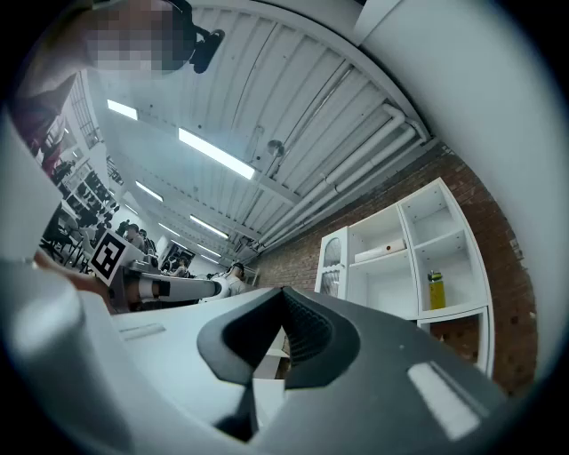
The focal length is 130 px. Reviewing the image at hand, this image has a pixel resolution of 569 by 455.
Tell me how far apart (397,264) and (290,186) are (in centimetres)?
179.5

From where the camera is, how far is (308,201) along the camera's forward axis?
1.73 m

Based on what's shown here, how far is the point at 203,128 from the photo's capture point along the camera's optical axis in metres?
1.54

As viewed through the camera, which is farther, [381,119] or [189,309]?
[381,119]

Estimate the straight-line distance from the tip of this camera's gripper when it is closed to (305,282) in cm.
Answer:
168.4

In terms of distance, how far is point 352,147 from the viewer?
54.36 inches

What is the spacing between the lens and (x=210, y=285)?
6.35 inches

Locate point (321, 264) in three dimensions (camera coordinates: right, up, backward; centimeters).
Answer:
(29.7, -33.5, -106.9)

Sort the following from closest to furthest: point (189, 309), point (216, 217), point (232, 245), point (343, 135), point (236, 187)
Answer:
1. point (189, 309)
2. point (343, 135)
3. point (236, 187)
4. point (216, 217)
5. point (232, 245)

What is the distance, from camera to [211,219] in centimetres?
349.8

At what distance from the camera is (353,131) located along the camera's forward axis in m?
1.22

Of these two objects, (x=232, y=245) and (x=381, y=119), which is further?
(x=232, y=245)

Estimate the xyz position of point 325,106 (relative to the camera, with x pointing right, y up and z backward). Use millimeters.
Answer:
(420, 1232, -1103)

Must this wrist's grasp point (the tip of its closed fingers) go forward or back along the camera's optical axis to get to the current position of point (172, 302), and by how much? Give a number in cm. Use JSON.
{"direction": "forward", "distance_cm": 3.0}

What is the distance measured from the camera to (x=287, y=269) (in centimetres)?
220.7

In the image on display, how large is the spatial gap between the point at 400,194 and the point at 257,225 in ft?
9.82

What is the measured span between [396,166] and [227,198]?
9.724 ft

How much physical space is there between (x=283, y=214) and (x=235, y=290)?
5.576 feet

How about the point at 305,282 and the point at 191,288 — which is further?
the point at 305,282

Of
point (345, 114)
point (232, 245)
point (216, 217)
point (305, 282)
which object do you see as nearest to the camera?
point (345, 114)

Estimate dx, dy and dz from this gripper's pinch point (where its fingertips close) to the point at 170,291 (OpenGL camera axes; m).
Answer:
(-0.138, -0.033, -0.021)

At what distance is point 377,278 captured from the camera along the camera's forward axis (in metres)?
0.82

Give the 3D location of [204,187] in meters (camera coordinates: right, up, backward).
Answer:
(-1.790, 0.804, -2.672)

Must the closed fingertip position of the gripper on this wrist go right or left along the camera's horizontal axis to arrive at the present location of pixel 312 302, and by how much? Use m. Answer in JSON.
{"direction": "right", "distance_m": 0.025}

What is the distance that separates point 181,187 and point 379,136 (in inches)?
155.08

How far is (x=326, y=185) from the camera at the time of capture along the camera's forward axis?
4.742ft

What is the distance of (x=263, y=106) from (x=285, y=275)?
7.859 ft
